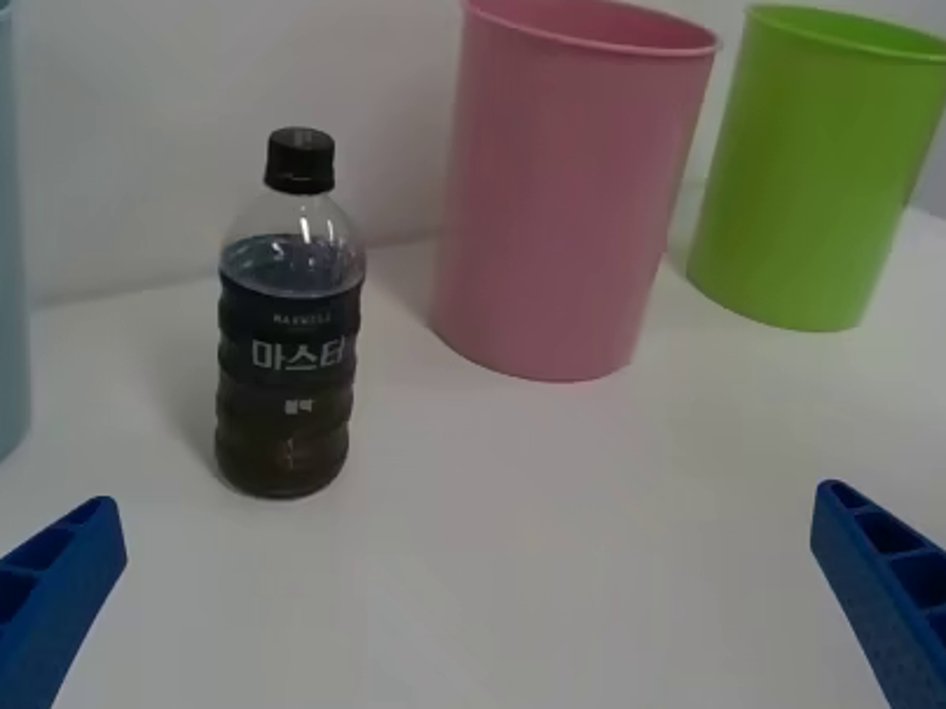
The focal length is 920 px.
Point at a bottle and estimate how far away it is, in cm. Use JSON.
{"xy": [293, 324], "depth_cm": 41.6}
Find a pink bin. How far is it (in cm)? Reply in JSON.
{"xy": [560, 186], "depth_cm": 54.3}
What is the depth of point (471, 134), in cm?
56.6
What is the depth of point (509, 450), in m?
0.53
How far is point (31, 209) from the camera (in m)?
0.57
